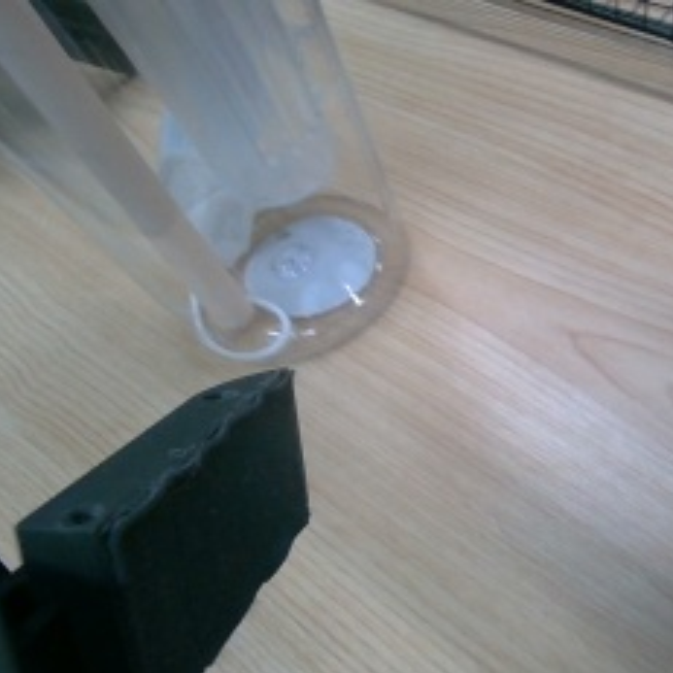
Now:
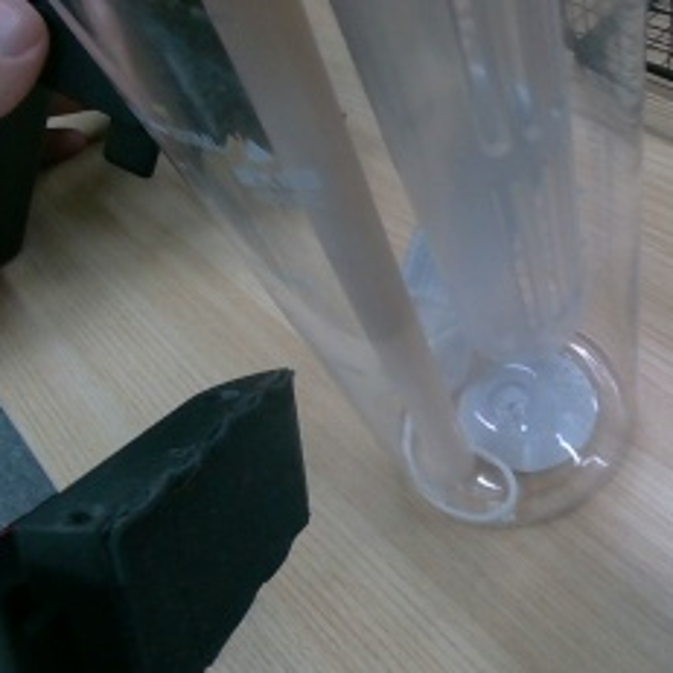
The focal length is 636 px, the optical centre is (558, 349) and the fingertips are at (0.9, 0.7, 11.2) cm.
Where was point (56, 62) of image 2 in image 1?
out of view
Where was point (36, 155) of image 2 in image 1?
out of view
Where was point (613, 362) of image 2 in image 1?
[387, 218]
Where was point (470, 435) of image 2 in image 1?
[254, 292]
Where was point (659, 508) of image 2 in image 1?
[423, 333]
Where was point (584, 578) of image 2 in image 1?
[350, 396]
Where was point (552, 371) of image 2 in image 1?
[334, 233]
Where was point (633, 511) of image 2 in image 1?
[399, 338]
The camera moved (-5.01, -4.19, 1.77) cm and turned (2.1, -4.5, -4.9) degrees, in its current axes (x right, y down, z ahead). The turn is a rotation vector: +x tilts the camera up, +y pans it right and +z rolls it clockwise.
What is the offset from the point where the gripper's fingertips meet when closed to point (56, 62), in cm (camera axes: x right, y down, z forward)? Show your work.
In image 1: out of view, so can't triangulate
Depth ≈ 20.1 cm
Right of the camera ≈ -16.0 cm
Down from the camera ≈ -9.2 cm
Offset = (right, down, depth) - fingertips = (-16.0, -9.2, 20.1) - (0.9, 0.7, 11.2) = (-16.9, -9.9, 8.9) cm
If I closed now, would that point be between the fingertips? no
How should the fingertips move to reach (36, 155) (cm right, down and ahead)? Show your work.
In image 1: out of view, so can't triangulate
Depth ≈ 24.0 cm
Right of the camera ≈ -19.9 cm
Down from the camera ≈ -7.4 cm
Offset = (right, down, depth) - fingertips = (-19.9, -7.4, 24.0) - (0.9, 0.7, 11.2) = (-20.8, -8.1, 12.8) cm
If I closed now, would that point be between the fingertips? no
